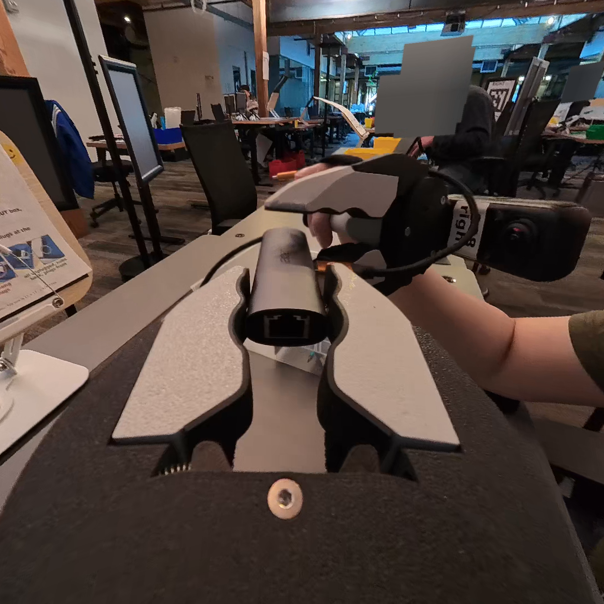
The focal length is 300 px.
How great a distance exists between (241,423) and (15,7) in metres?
5.87

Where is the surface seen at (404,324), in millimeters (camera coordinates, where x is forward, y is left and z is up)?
(96, -31, -7)

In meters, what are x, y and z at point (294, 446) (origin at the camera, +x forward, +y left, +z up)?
(0.360, 0.010, -0.168)

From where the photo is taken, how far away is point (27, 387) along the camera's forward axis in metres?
0.41

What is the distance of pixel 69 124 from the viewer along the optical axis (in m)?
2.41

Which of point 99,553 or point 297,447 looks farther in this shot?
point 297,447

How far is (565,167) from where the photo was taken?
3.94 meters

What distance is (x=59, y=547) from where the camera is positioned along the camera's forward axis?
4.4 cm

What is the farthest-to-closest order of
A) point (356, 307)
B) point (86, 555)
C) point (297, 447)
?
point (297, 447), point (356, 307), point (86, 555)

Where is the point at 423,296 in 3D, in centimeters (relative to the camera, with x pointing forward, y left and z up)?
(34.1, -13.4, 0.7)

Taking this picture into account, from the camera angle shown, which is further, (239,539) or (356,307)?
(356,307)

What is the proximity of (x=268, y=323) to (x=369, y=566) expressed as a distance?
7.3 centimetres

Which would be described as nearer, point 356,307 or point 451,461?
point 451,461

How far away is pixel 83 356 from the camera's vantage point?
1.531 feet

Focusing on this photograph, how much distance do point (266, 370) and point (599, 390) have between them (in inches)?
14.97

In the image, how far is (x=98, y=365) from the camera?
0.45 m

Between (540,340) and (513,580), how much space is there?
0.39 meters

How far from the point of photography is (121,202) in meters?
3.09

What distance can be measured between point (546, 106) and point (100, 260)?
3142mm

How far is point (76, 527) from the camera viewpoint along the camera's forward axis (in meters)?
0.05

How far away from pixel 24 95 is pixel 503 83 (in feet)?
9.22

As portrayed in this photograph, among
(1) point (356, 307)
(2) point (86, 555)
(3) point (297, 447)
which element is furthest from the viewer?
(3) point (297, 447)

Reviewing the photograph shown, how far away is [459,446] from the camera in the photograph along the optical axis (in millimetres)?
65
